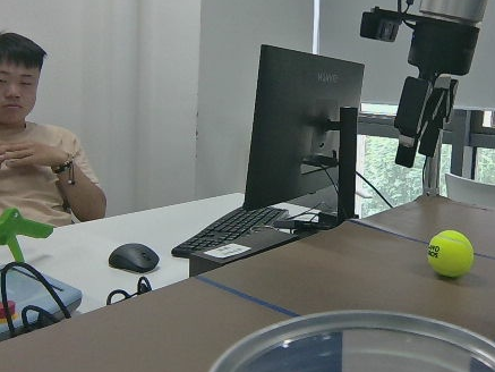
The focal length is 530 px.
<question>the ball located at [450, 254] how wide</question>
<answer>68 mm</answer>
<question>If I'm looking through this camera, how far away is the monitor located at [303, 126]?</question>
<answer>1131 mm</answer>
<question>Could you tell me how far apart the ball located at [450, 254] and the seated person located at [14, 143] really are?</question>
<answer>1388 mm</answer>
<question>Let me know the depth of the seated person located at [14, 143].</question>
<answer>1579 mm</answer>
